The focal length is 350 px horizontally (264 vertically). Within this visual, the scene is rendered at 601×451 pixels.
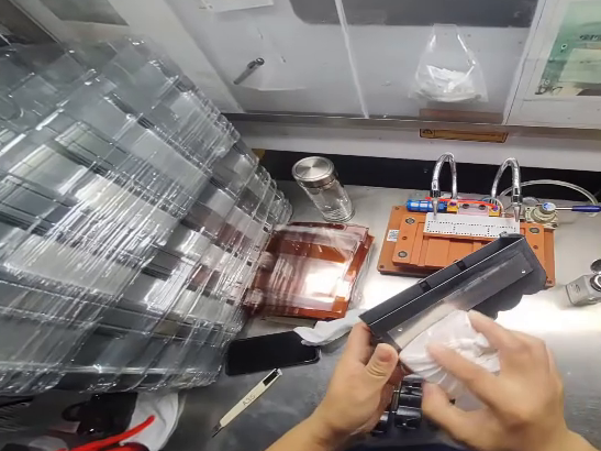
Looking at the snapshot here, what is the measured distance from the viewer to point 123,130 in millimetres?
458

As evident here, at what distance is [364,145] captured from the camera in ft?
2.271

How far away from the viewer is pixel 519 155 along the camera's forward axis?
57.1cm

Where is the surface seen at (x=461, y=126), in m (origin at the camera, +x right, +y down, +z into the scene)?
(0.259, -0.217, 0.530)

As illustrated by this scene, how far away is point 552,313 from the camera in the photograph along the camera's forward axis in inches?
21.30

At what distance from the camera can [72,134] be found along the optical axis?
41.9 cm

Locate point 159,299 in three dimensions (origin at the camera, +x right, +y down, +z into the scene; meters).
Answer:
(-0.167, 0.125, 0.495)

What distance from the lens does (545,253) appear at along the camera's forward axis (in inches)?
20.32

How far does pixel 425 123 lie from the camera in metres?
0.561

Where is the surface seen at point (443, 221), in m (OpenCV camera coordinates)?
(0.259, -0.014, 0.595)

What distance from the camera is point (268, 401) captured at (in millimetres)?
604

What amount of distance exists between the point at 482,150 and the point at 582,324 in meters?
0.466

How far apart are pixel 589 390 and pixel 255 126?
0.851m

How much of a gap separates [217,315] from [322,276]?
0.617 ft

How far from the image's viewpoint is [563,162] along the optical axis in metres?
0.545
